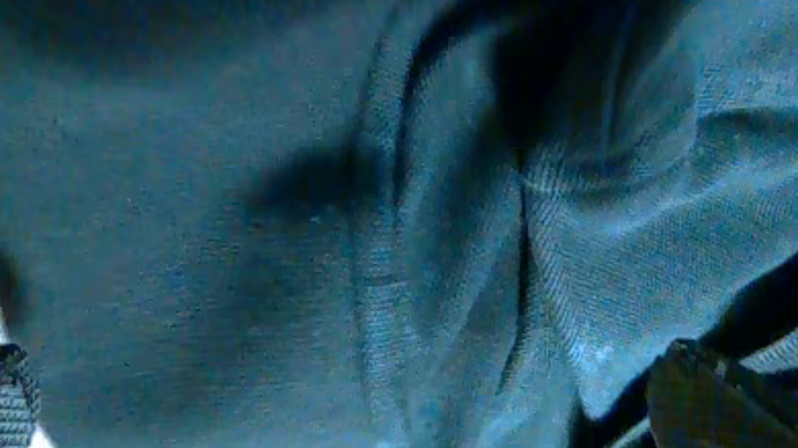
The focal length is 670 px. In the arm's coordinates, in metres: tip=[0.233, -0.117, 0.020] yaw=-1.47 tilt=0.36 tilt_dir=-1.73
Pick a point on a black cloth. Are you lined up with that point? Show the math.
Black cloth: pixel (473, 70)
Spot straight below the gripper: (278, 235)
Error right in the picture: about 0.036 m
Error up in the picture: about 0.029 m
Picture right, in the arm's axes = (cos(yaw), sin(yaw)) = (cos(-1.47), sin(-1.47)) = (0.101, -0.995)
Picture up, in the arm's axes = (-sin(yaw), cos(yaw)) = (0.995, 0.101)
Move = error right * picture right + error up * picture up = 0.036 * (0.101, -0.995) + 0.029 * (0.995, 0.101) = (0.032, -0.033) m
Target = tip + move = (0.233, -0.117) + (0.032, -0.033) = (0.265, -0.150) m
Length of the move = sqrt(0.032^2 + (-0.033)^2) = 0.046 m
Lined up (within 0.02 m)? 0.046 >= 0.02, so no
